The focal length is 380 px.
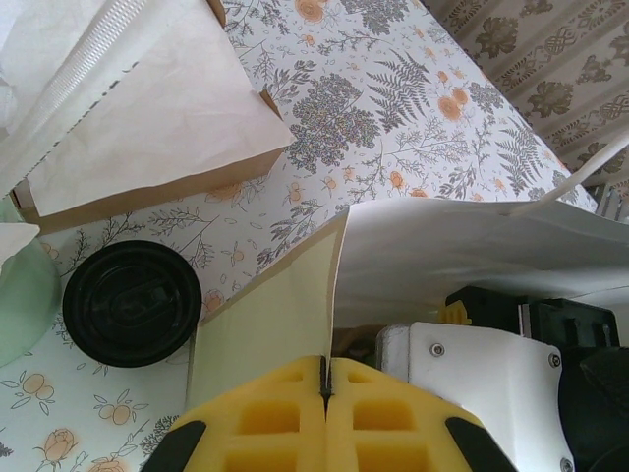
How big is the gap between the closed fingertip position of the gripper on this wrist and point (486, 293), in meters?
0.145

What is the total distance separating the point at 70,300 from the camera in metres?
0.256

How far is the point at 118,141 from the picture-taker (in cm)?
28.6

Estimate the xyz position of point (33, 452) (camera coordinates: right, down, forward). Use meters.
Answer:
(-0.187, 0.142, 0.250)

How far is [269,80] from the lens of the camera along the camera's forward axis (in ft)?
1.410

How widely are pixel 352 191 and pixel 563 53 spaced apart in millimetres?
458

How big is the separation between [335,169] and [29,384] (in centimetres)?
32.8

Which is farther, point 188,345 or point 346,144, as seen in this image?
point 346,144

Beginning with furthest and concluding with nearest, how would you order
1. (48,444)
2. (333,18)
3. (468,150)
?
(468,150)
(333,18)
(48,444)

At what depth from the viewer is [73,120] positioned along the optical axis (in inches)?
3.59

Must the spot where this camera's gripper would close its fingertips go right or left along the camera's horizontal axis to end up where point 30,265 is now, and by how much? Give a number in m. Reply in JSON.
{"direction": "left", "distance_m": 0.153}

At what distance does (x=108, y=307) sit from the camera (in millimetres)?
277

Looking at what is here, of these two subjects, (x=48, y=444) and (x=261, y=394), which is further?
(x=48, y=444)

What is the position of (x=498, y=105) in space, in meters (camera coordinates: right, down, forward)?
(0.293, -0.212, 0.615)

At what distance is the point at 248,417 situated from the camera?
0.070 metres

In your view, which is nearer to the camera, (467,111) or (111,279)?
(111,279)

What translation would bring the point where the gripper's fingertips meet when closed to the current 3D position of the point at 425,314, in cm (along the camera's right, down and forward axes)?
(7.0, 1.7, 16.2)

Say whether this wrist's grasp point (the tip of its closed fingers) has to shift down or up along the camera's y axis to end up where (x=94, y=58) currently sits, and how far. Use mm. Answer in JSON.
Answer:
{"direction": "up", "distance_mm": 70}

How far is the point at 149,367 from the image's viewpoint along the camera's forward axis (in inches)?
11.56

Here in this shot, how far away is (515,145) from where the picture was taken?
0.601 metres

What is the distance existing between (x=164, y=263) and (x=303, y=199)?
0.160m

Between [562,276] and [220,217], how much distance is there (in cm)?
27.2

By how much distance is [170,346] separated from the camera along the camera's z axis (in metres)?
0.282

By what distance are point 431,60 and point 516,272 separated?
0.472 m

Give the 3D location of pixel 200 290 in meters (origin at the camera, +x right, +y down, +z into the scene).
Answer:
(-0.092, 0.042, 0.297)

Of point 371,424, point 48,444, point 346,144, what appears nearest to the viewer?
point 371,424

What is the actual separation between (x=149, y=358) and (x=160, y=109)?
0.196 m
